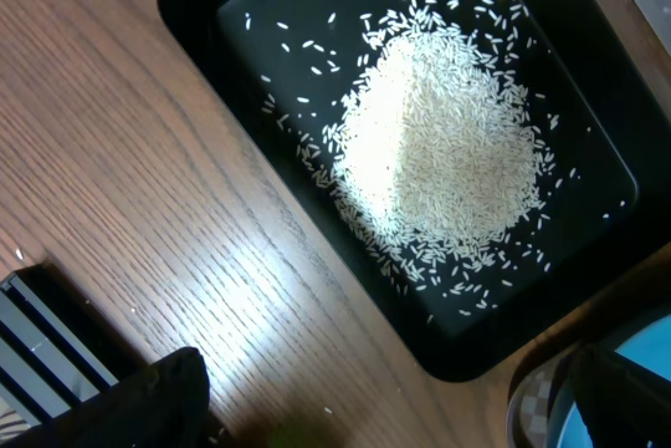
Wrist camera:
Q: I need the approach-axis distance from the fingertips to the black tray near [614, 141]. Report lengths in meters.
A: 0.182 meters.
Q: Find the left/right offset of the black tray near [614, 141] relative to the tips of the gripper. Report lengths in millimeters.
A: It's 145 millimeters right.
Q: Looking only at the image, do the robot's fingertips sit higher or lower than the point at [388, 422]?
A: In the image, the robot's fingertips appear higher than the point at [388, 422].
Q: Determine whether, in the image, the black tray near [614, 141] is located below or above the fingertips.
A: In the image, the black tray near [614, 141] is above the fingertips.
